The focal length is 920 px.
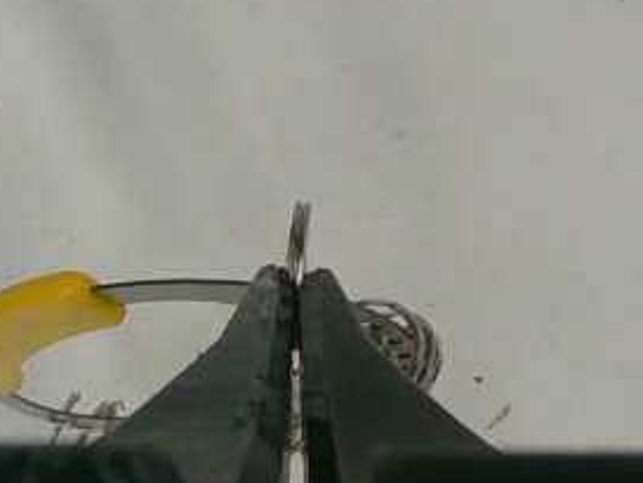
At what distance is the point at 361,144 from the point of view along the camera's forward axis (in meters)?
0.40

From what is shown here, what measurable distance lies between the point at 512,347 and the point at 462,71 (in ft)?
0.42

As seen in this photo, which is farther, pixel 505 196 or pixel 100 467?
pixel 505 196

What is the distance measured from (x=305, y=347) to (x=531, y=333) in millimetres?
288

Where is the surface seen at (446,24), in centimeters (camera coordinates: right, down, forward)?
(5.9, -10.2, 42.7)

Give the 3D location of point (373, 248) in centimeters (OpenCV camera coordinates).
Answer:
(2.1, 0.3, 38.2)

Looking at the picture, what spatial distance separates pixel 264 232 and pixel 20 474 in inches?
13.48

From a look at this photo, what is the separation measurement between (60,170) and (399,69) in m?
0.16

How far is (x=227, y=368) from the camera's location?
100mm

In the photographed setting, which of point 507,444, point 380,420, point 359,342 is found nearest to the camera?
point 380,420

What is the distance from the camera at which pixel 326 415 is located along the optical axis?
0.09 m

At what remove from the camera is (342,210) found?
15.17 inches

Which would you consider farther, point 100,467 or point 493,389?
point 493,389

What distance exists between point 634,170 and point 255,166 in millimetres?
174

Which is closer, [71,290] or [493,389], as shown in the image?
[71,290]

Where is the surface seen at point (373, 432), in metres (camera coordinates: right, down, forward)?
(0.005, 0.017, 0.084)

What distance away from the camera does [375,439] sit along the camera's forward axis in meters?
0.08

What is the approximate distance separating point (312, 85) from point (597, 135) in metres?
0.13

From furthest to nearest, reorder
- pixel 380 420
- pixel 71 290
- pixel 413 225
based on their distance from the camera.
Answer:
pixel 413 225, pixel 71 290, pixel 380 420

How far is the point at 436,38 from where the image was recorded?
42.3 centimetres

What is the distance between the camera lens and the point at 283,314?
121mm

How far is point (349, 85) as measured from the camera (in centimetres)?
40.6

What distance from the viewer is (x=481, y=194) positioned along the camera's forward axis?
400 millimetres
